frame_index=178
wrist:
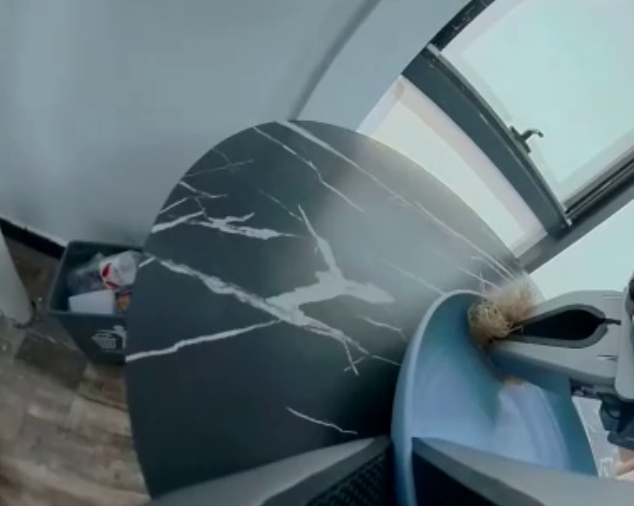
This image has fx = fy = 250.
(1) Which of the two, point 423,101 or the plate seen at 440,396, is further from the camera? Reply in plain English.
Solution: Of point 423,101 and the plate seen at 440,396, the more distant from the viewpoint is point 423,101.
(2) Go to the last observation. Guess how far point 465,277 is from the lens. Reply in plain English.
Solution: From the lens, point 465,277 is about 26.6 centimetres away.
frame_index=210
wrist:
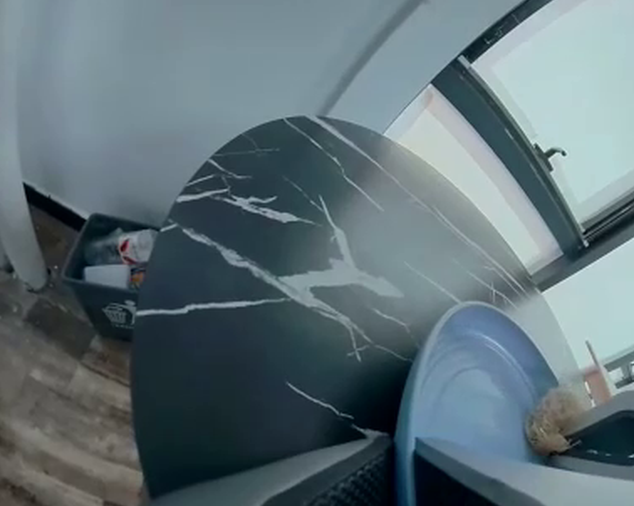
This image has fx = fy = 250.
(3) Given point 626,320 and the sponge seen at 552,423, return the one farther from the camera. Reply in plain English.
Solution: Of the pair point 626,320 and the sponge seen at 552,423, the one farther out is point 626,320.
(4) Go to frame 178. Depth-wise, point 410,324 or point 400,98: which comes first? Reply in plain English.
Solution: Between point 410,324 and point 400,98, the one closer to the camera is point 410,324.
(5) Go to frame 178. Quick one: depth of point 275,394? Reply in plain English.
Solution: The estimated depth of point 275,394 from the camera is 9.2 centimetres.
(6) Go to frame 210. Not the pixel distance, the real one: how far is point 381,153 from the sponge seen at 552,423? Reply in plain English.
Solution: The distance separating point 381,153 and the sponge seen at 552,423 is roughly 37.5 centimetres.
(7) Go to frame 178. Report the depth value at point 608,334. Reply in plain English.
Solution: In camera coordinates, point 608,334 has a depth of 8.5 centimetres.
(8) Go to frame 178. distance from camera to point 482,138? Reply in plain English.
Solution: From the lens, point 482,138 is about 64.6 centimetres away.
